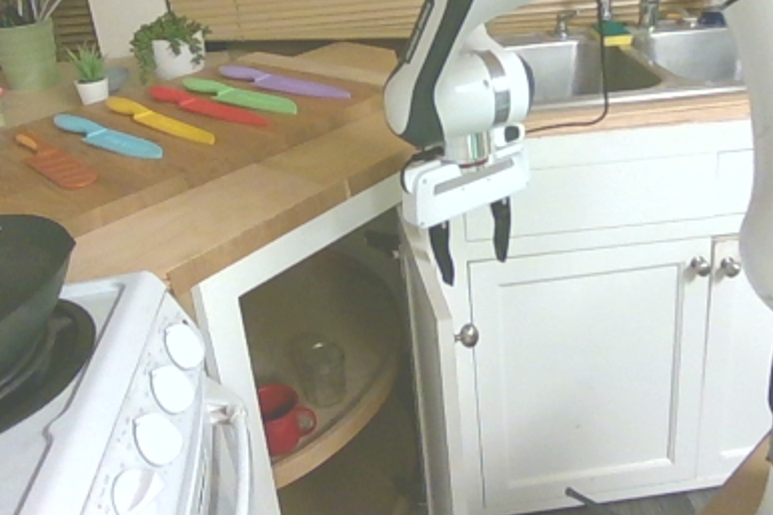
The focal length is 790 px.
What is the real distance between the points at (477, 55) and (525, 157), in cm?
22.4
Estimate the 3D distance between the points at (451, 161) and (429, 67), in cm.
22.4
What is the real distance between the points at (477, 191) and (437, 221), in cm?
7.0
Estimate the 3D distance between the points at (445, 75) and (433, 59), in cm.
2.8
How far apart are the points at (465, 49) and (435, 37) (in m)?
0.147
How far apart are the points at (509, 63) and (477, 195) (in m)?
0.219
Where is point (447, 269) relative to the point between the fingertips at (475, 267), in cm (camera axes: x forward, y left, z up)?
-3.4, 4.0, 0.2
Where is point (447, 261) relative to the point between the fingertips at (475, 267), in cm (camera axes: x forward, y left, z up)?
-4.4, 4.0, 1.5
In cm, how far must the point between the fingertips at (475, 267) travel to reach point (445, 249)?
7.5
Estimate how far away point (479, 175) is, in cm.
107.2
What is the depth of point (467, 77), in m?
0.906
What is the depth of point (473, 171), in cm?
106.5
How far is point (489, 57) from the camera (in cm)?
93.1
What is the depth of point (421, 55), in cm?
85.0
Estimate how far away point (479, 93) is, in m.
0.906
